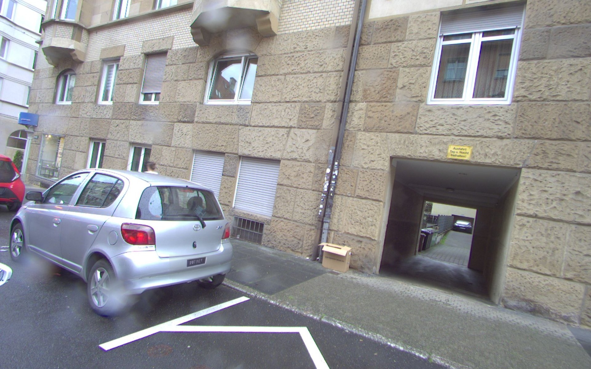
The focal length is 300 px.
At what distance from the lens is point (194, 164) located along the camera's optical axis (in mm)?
9293

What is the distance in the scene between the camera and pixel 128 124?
36.5ft

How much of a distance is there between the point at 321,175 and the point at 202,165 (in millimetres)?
4069

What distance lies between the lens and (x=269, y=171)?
7.86 metres

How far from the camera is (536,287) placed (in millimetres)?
4860

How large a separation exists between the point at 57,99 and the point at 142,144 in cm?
767

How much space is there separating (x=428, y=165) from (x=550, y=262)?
106 inches

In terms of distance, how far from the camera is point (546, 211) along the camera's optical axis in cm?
487

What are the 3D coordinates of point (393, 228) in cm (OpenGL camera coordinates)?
(313, -111, -982)

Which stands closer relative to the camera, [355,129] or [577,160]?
[577,160]

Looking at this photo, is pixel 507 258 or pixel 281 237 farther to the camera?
pixel 281 237

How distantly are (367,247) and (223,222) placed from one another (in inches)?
133

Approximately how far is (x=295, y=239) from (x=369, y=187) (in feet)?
6.89

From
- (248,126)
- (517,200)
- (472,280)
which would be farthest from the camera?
(472,280)

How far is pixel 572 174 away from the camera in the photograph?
4.74 metres

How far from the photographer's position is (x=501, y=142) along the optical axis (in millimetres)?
5251

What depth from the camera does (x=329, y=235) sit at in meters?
6.71

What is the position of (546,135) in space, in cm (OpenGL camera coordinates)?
(407, 91, -495)

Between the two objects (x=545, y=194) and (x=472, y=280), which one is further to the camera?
(x=472, y=280)

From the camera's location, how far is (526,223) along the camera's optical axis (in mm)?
4979

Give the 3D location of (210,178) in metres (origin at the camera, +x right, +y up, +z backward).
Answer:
(-2.53, 0.39, -8.92)

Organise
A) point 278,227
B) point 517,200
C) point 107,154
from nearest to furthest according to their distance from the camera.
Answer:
point 517,200 → point 278,227 → point 107,154

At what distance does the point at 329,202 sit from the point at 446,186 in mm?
5274
